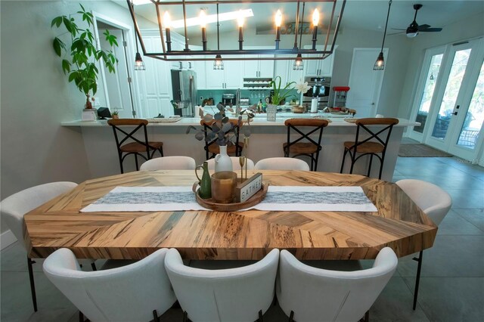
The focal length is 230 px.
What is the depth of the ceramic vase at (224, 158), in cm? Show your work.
Edges: (223, 145), (223, 171)
Actual span ≈ 15.4 cm
Apparent span = 171 - 145 = 26 px
Depth = focal length × actual span / apparent span = 230 × 15.4 / 26 = 136.2 cm
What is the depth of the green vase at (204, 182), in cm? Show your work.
Edges: (203, 161), (209, 198)
Actual span ≈ 22.2 cm
Apparent span = √((209 - 203)² + (198 - 161)²) = 37 px
Depth = focal length × actual span / apparent span = 230 × 22.2 / 37 = 138.0 cm
